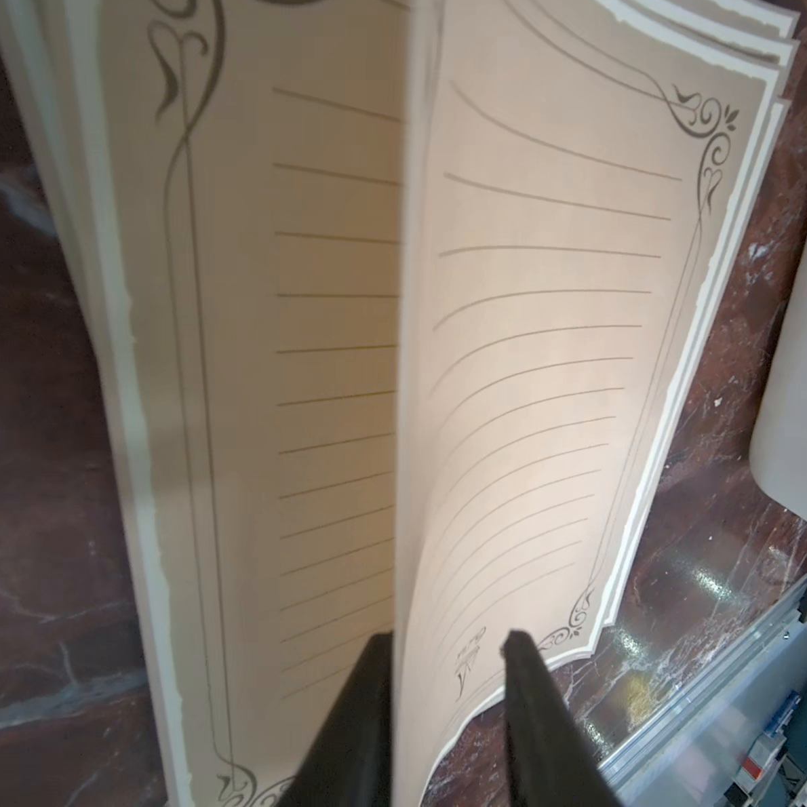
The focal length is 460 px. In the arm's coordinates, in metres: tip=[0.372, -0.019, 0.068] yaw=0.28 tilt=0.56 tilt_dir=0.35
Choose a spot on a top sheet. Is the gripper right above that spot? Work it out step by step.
Top sheet: at (542, 345)
Where the gripper would land: (358, 513)
Offset right in the image ~ 0.067 m
Offset up in the image ~ 0.037 m
Image right, in the arm's axes = (cos(yaw), sin(yaw)) = (cos(0.28), sin(0.28)) = (0.961, 0.276)
Image up, in the arm's axes = (-sin(yaw), cos(yaw)) = (-0.276, 0.961)
Move = offset right * image right + offset up * image up = 0.067 * (0.961, 0.276) + 0.037 * (-0.276, 0.961) = (0.054, 0.054) m
Goal = tip + move = (0.372, -0.019) + (0.054, 0.054) = (0.426, 0.035) m
Distance to move = sqrt(0.054**2 + 0.054**2) = 0.076 m
Lined up (within 0.02 m)? 0.076 >= 0.02, so no
